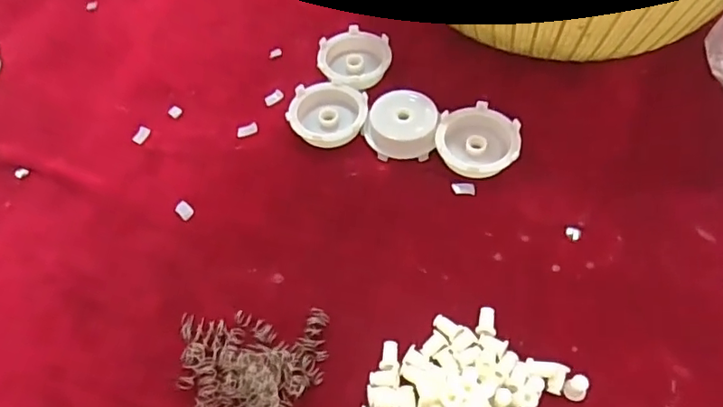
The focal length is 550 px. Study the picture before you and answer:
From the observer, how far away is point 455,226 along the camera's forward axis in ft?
1.183

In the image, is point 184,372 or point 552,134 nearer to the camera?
point 184,372

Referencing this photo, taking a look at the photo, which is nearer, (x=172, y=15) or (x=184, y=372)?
(x=184, y=372)

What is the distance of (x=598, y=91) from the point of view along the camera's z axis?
40.7 cm

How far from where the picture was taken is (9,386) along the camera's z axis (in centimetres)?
31.3

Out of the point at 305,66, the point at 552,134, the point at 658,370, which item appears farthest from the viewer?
the point at 305,66

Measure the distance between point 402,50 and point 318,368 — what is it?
258 millimetres

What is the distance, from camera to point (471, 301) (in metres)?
0.330

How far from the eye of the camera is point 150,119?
429mm

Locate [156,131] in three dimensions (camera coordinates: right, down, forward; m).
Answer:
(-0.159, -0.056, 0.425)

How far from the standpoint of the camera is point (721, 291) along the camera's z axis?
1.072 feet

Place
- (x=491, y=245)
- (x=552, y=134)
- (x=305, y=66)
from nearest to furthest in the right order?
(x=491, y=245), (x=552, y=134), (x=305, y=66)

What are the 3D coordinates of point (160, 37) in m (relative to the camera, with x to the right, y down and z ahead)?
(-0.173, -0.143, 0.471)

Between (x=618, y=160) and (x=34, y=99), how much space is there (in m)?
0.449

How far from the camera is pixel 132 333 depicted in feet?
1.078

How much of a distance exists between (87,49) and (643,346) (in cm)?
47.6

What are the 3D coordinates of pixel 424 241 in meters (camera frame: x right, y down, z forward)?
(0.041, 0.024, 0.353)

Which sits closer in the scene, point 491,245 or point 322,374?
point 322,374

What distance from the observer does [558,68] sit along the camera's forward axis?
1.377ft

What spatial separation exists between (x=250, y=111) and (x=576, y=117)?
246 mm

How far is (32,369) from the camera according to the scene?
1.041ft

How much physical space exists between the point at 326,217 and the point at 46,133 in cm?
23.4

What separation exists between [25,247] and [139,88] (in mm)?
151
